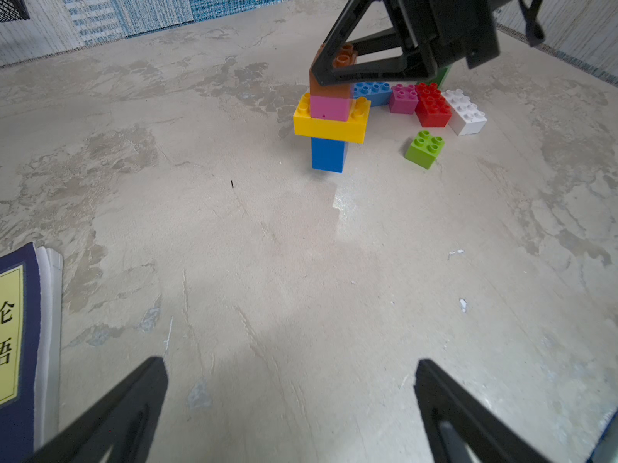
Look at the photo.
What about the yellow label at column 0, row 341, within 40 centimeters of the jaw tips?
Yes

Distance the end effector must still advance to come level with the pink brick at column 330, row 108? A rough figure will do.
17 centimeters

how much to nudge the hand left or right for the pink brick at column 330, row 108
A rough figure will do.
Right 3 centimeters

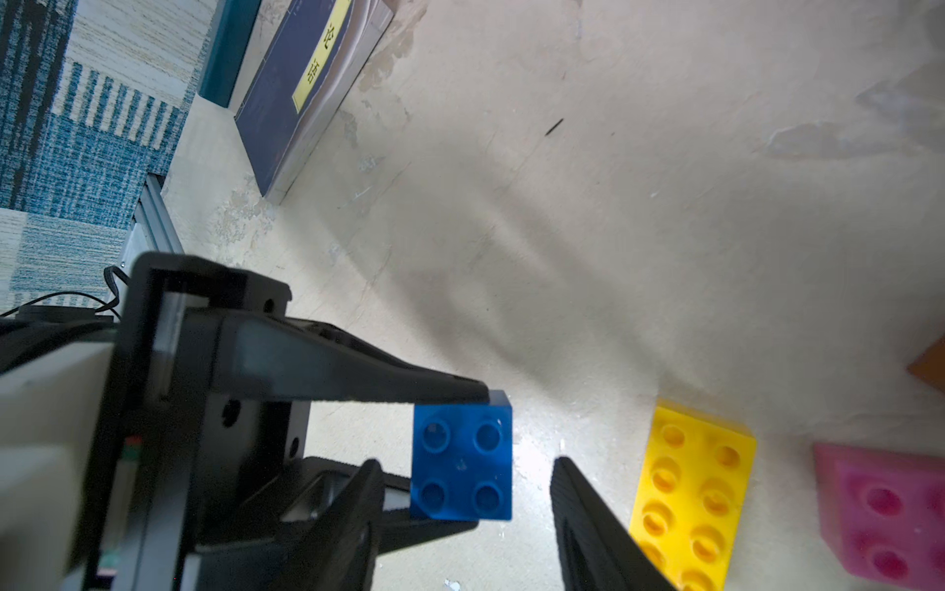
What about the yellow oblong studded brick at column 700, row 450, within 20 centimeters of the jaw tips?
Yes

